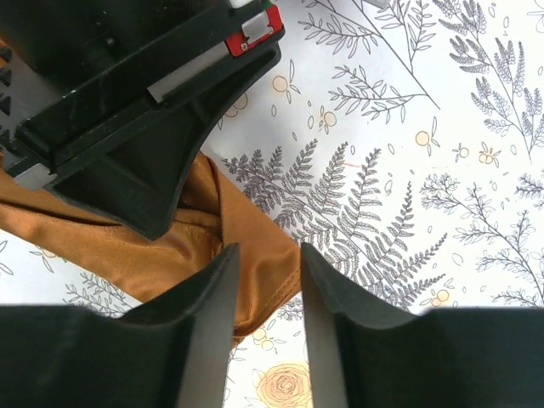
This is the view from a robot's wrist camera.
<question>If I'm looking through this camera, how far away is pixel (451, 89)? Reply in plain English.</question>
<answer>It's 0.187 metres away.</answer>
<question>Give me the range from the camera to pixel (416, 250). Reply in plain English.</question>
<answer>The camera is 0.212 metres from pixel (416, 250).</answer>
<question>Distance of pixel (348, 198) from the lens? Reply in plain English.</question>
<answer>0.201 metres, roughly.</answer>
<question>Guess how far pixel (40, 208) is from the lens. Reply in plain English.</question>
<answer>I'd say 0.187 metres.</answer>
<question>Estimate depth: pixel (367, 86). Reply in plain English.</question>
<answer>I'd estimate 0.184 metres.</answer>
<question>How far from the camera would you say pixel (387, 191) is? Reply in plain English.</question>
<answer>Pixel (387, 191) sits about 0.201 metres away.</answer>
